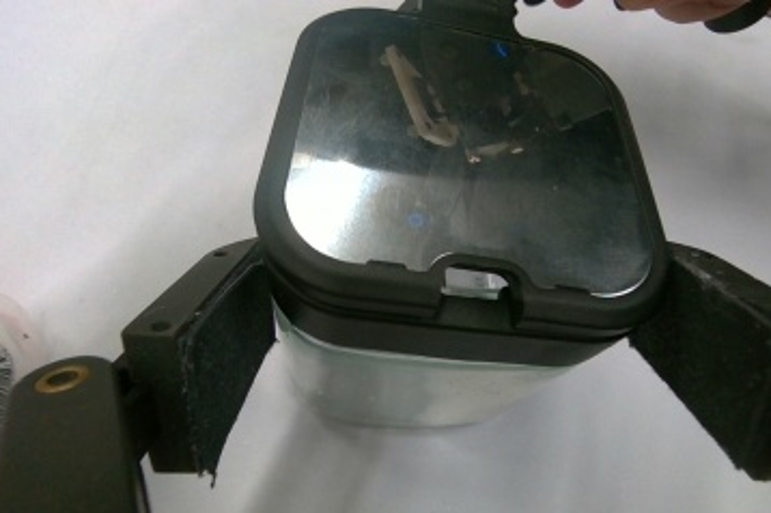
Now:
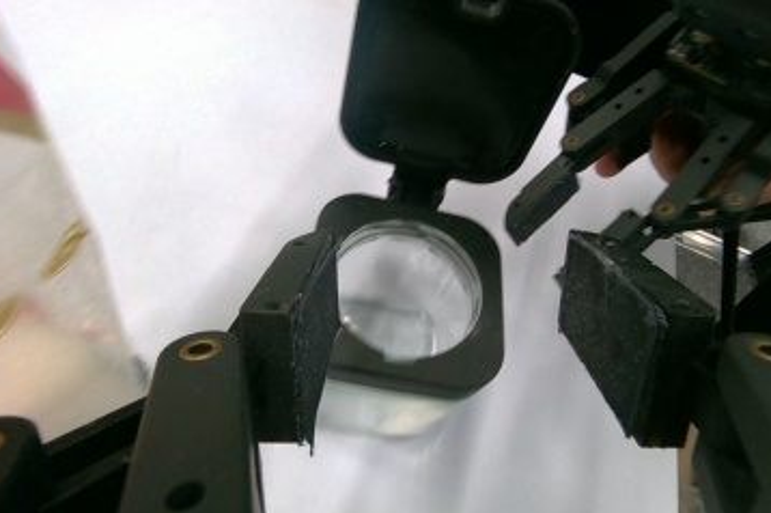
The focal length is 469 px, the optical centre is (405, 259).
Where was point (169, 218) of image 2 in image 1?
[123, 150]
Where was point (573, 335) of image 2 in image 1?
on the gripper
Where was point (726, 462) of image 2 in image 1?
on the gripper
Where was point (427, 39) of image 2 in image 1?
out of view
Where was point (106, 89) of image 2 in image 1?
out of view
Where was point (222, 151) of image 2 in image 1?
[205, 66]
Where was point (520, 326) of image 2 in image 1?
hidden
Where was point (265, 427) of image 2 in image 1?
on the gripper
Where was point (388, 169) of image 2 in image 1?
hidden
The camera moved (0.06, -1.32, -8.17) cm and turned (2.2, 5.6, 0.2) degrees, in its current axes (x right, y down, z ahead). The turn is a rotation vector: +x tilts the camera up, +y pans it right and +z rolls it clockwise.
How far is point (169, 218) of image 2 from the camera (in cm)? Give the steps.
Same point in image 1: (123, 150)
Lens distortion: small
Without the rotation = (123, 150) rotated by (-2.2, -5.6, -0.2) degrees = (59, 163)
Disparity in x = 59 - 169 = -110 px
Pixels from centre = 59 - 405 = -346 px
Depth = (focal length * move right - pixels from centre * move ahead) / disparity = (469 * 0.06 - (-346) * (-8.17)) / (-110) = (28.14 - 2826.82) / (-110) = -2798.68 / (-110) = 25.4 cm
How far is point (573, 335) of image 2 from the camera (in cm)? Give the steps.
Same point in image 1: it moves with the camera, so can't triangulate
Depth by eye ≈ 10.1 cm
